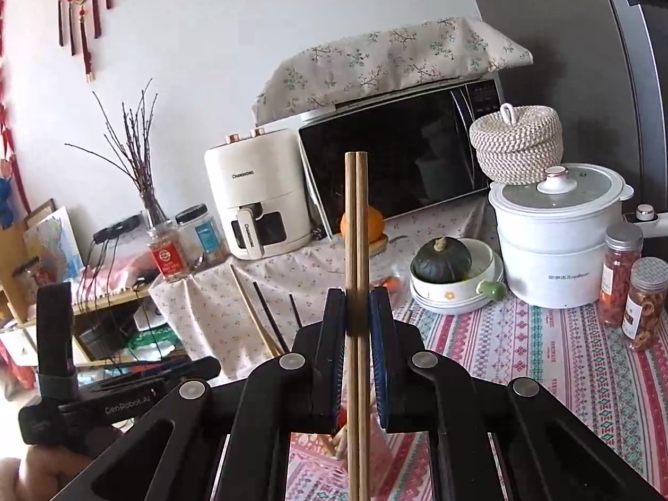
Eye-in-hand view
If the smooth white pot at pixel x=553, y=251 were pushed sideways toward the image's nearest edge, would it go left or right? Right.
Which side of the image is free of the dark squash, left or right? Left.
